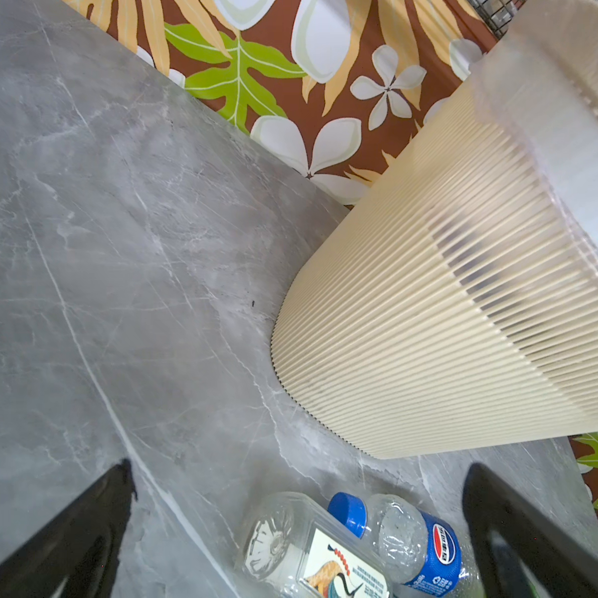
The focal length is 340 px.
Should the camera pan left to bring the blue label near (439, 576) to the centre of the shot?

No.

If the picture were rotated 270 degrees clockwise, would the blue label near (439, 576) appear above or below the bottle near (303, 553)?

Above.

